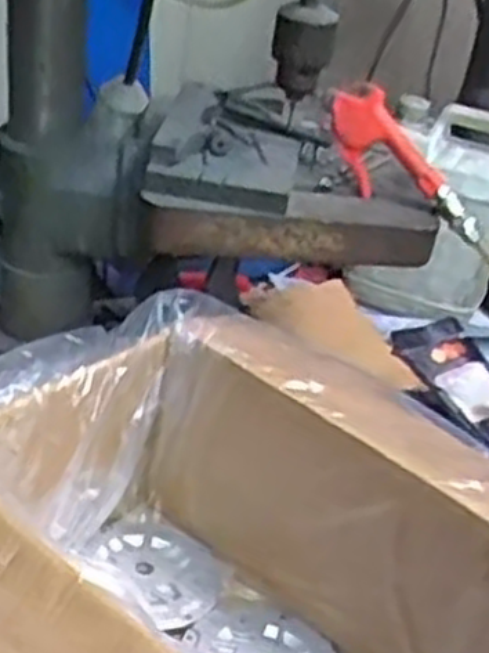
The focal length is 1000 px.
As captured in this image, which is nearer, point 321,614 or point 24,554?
point 24,554

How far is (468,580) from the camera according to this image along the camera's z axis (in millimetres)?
742

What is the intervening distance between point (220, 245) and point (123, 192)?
0.316 feet

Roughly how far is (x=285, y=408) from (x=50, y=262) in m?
0.307

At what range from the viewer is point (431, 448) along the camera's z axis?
0.786 metres

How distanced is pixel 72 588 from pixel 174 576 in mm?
279

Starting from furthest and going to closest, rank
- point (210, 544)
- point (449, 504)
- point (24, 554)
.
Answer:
point (210, 544) > point (449, 504) > point (24, 554)

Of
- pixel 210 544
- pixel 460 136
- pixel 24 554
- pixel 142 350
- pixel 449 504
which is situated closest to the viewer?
pixel 24 554

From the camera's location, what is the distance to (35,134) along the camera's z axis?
0.948 m

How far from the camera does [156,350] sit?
33.16 inches

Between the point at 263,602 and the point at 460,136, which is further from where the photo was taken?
the point at 460,136

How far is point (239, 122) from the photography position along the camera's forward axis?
95.3 centimetres

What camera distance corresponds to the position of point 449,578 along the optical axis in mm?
751

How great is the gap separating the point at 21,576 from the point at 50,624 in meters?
0.044

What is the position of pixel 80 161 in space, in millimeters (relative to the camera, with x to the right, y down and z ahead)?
(-159, -159, 979)

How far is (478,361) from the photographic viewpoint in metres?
1.182

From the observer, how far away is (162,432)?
894 millimetres

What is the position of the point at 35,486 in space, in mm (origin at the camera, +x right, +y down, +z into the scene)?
(-170, 129, 798)

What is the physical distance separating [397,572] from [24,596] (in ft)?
0.999

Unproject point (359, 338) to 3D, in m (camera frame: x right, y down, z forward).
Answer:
(0.129, 0.014, 1.132)

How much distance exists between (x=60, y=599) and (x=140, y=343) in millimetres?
278

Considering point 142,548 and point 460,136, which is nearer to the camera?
point 142,548

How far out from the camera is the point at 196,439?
35.02 inches
